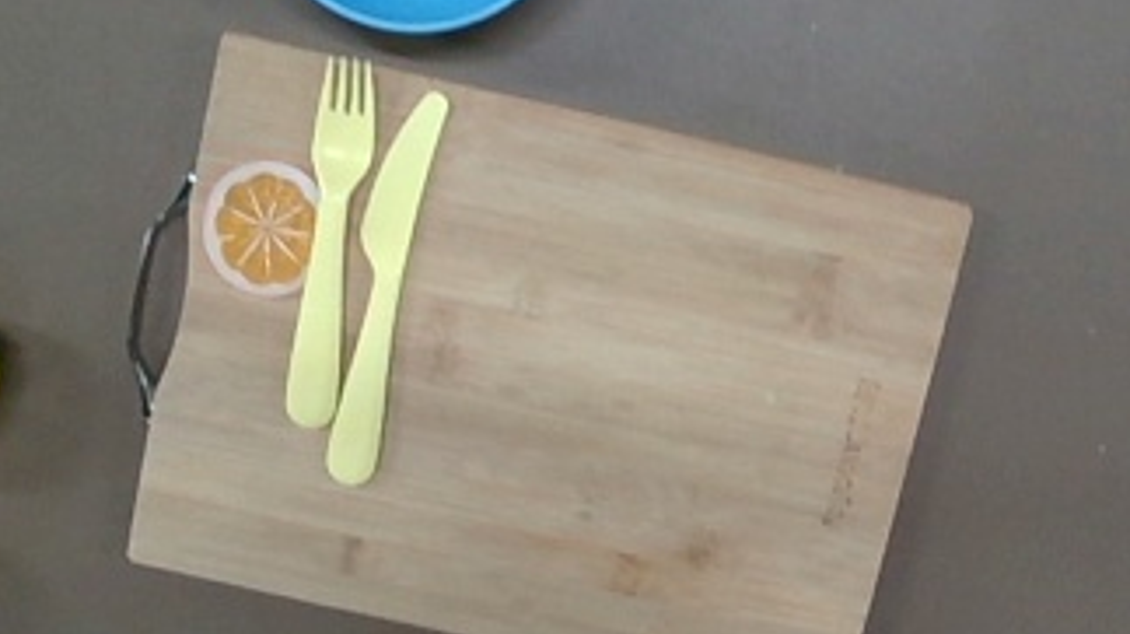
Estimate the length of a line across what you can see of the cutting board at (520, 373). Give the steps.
Real span ≈ 32.3 cm
Edges: (183, 296), (906, 463)
Span in pixels = √((906 - 183)² + (463 - 296)²) = 742 px
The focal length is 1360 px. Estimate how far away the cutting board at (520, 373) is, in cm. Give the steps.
Distance = focal length × real span / span in pixels = 1360 × 32.3 / 742 = 59.2 cm
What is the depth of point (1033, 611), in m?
0.623
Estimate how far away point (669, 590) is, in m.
0.605
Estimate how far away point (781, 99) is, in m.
0.591
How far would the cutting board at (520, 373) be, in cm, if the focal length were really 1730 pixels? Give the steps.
Distance = focal length × real span / span in pixels = 1730 × 32.3 / 742 = 75.3 cm
